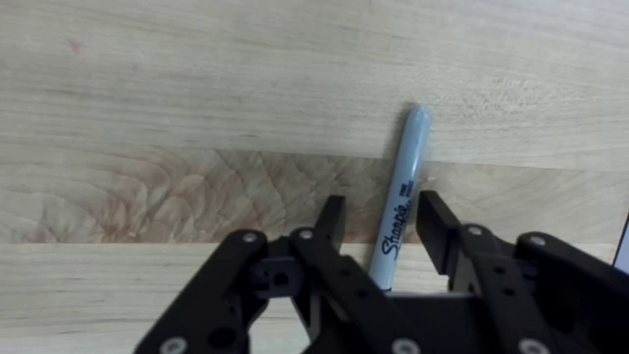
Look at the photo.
The camera sees the slim grey plastic marker near (400, 196) at a depth of 17cm.
The depth at the spot at pixel (492, 135) is 18cm.
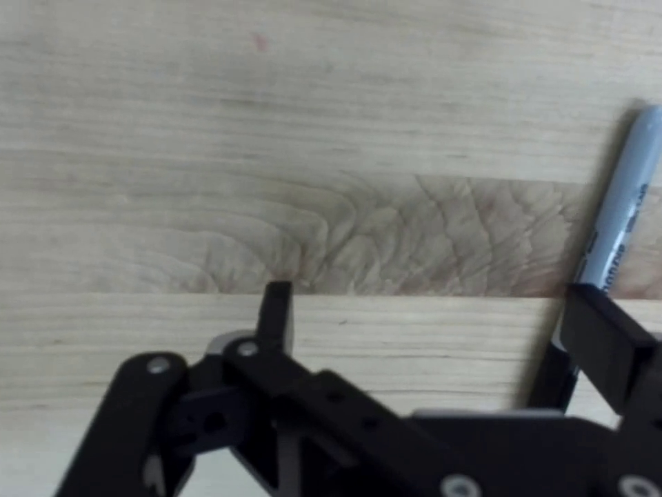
The camera sees the spot at pixel (318, 81) at a depth of 15cm.
The depth at the spot at pixel (205, 297) is 16cm.
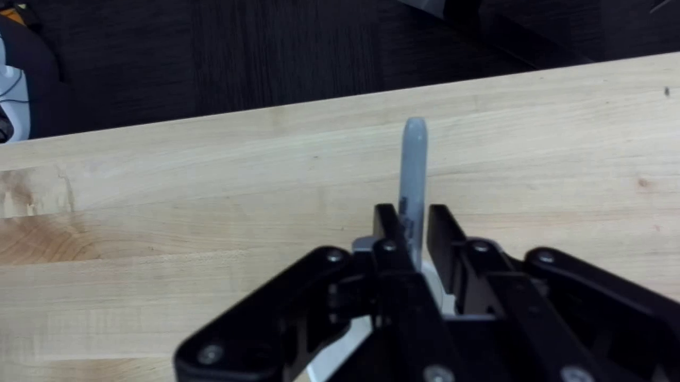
The camera sees the table near (159, 297) at a depth of 32cm.
The depth at the spot at pixel (240, 202) is 31cm.
